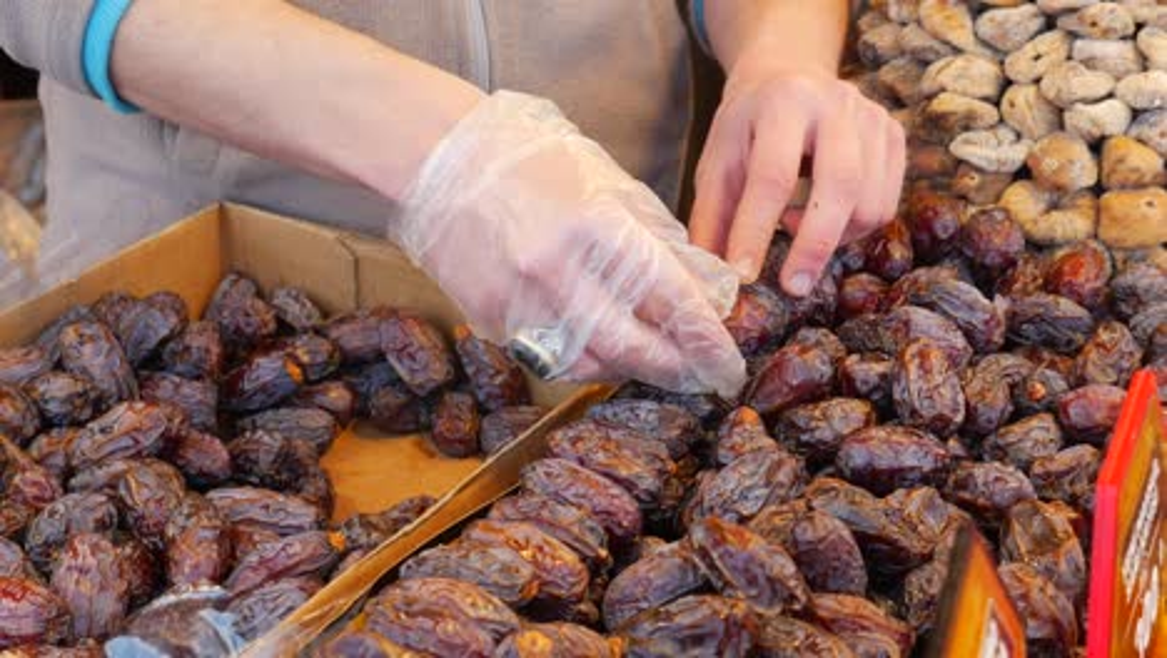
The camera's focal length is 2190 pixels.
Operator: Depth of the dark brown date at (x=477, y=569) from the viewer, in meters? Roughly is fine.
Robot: It's about 0.76 meters away.
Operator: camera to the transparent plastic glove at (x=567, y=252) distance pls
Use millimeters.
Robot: It's about 860 millimeters away.
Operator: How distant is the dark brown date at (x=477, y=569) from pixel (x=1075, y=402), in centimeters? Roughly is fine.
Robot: My estimate is 26 centimeters.
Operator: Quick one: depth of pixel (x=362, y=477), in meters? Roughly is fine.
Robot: 0.96 meters, roughly.
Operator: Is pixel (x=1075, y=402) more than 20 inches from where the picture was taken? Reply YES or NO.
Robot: YES.
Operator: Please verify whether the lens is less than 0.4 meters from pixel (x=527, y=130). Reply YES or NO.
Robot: NO.
